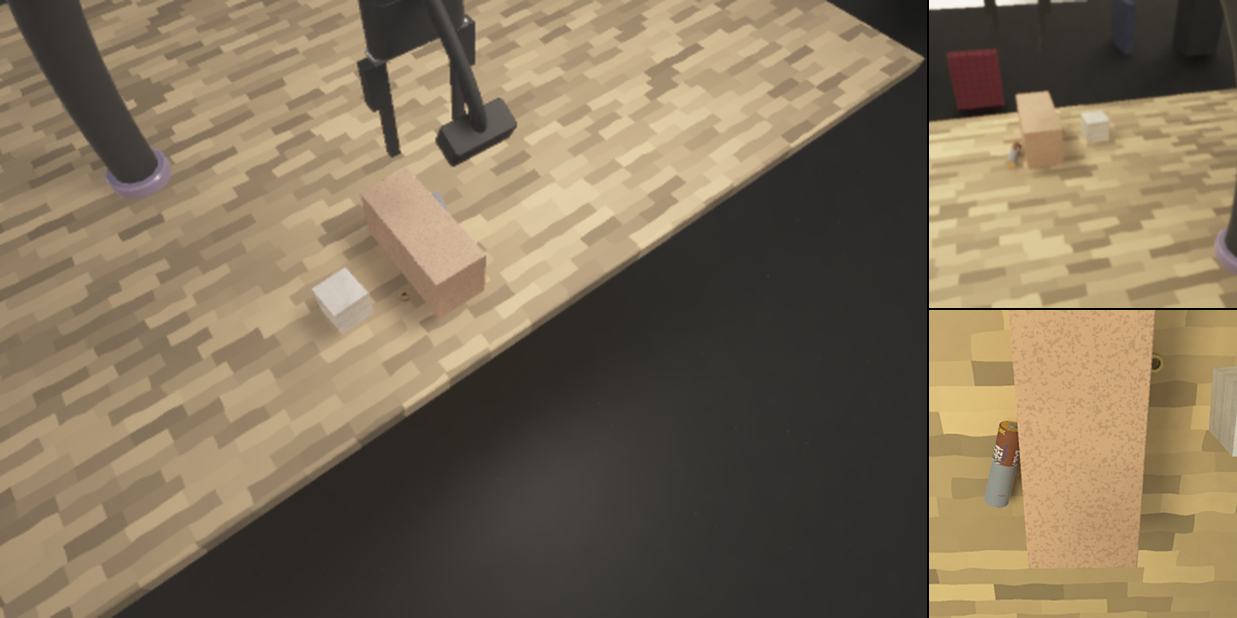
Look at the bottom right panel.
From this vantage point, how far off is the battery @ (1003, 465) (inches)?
12.1 in.

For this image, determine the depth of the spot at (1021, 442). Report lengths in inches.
9.0 in.

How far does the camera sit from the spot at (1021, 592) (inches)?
15.5 in.

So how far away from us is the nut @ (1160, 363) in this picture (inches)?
11.5 in.

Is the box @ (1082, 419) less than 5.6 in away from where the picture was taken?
No.

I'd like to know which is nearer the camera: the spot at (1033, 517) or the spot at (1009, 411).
The spot at (1033, 517).

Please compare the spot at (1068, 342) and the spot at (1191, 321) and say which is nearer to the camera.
The spot at (1068, 342).

